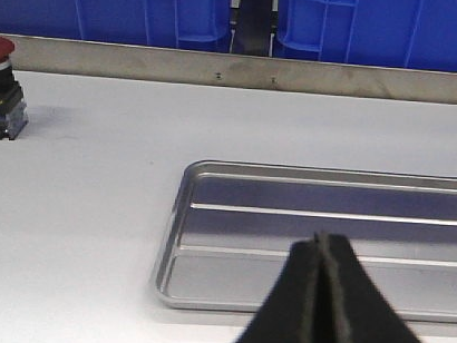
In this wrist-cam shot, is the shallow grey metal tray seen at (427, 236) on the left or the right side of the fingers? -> Right
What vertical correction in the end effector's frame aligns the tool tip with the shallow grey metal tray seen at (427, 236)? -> Down: 14.1 cm
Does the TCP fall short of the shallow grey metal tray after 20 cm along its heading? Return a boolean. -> True
